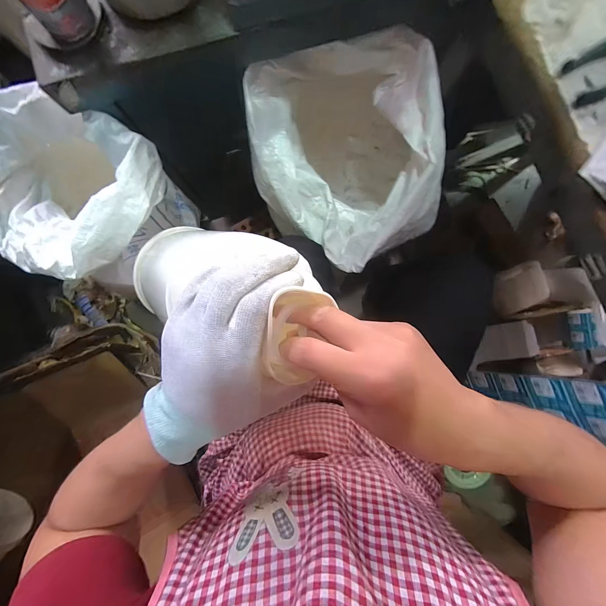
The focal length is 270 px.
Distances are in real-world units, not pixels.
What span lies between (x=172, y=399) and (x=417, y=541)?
21.9 cm

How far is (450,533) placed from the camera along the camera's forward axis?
268 millimetres

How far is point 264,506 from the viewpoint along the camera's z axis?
0.24 meters

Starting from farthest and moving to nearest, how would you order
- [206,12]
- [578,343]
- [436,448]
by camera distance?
[578,343]
[206,12]
[436,448]

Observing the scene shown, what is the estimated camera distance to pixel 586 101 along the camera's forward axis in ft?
1.03

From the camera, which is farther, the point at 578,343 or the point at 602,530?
the point at 578,343

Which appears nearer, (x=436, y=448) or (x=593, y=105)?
(x=436, y=448)

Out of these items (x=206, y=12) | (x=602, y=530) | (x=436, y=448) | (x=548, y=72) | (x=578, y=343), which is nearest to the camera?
(x=436, y=448)

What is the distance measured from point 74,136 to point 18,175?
155mm

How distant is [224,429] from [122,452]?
11.9 centimetres

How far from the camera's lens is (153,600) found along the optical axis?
0.20m

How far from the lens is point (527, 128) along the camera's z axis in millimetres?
343

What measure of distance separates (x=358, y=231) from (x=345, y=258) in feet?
0.18

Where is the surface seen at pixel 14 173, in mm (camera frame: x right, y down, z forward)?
(-503, -227, 475)

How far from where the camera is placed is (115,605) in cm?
20.1

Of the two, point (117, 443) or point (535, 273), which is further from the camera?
point (535, 273)

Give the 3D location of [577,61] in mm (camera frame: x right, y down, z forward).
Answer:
(302, -266, 299)

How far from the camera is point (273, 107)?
435mm

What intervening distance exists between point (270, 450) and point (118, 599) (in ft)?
0.62

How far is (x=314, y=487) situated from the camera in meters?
0.25

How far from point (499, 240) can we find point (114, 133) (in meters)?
1.09

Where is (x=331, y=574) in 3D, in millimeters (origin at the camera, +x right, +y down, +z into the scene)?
(18, 170, 171)

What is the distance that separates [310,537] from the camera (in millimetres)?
202
